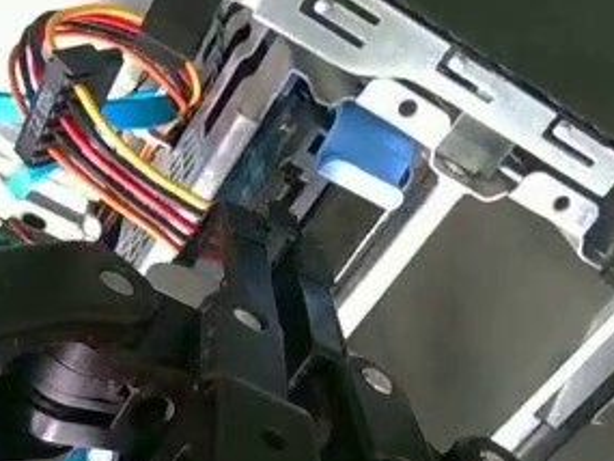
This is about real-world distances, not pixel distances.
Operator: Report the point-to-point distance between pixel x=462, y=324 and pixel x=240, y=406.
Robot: ~16.8 centimetres
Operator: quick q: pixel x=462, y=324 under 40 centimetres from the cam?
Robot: yes
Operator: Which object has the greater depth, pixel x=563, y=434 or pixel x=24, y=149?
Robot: pixel x=563, y=434
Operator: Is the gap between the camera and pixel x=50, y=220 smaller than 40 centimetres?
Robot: yes
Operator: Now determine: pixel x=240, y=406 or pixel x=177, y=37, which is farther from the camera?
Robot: pixel x=177, y=37
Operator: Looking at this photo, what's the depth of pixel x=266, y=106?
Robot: ~16.5 centimetres
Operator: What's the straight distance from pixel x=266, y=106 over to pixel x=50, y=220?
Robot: ~17.5 centimetres
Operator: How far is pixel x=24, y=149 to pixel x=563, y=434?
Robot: ~11.8 centimetres
